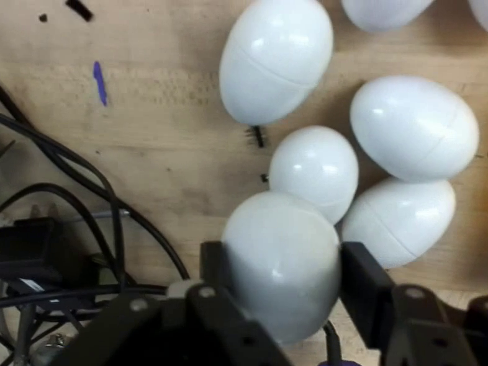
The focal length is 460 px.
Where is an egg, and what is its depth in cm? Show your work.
Location: (280, 42)
Endpoints: (220, 62), (328, 62)
Size in the image = 328 − 220 = 108 px
Physical size ≈ 4.6 cm
Distance = focal length × physical size ÷ size in the image = 460 × 4.6 ÷ 108 = 19.6 cm
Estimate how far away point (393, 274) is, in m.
0.304
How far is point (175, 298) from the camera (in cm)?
13.1
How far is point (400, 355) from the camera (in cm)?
10.8
